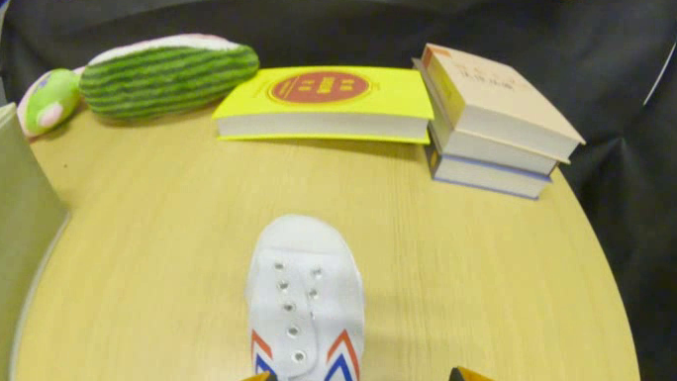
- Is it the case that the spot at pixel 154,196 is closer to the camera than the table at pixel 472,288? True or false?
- False
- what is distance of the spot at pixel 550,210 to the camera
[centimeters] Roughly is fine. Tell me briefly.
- Seen from the camera, the spot at pixel 550,210 lies at a depth of 39 centimeters.
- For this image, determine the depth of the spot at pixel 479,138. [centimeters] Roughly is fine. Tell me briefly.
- Along the camera's viewing axis, the spot at pixel 479,138 is 34 centimeters out.
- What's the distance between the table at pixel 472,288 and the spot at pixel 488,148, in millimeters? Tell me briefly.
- Going straight from the table at pixel 472,288 to the spot at pixel 488,148 covers 191 millimeters.
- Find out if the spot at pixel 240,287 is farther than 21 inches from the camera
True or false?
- False
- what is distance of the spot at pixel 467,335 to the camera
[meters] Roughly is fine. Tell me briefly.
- The range from the camera to the spot at pixel 467,335 is 0.23 meters.
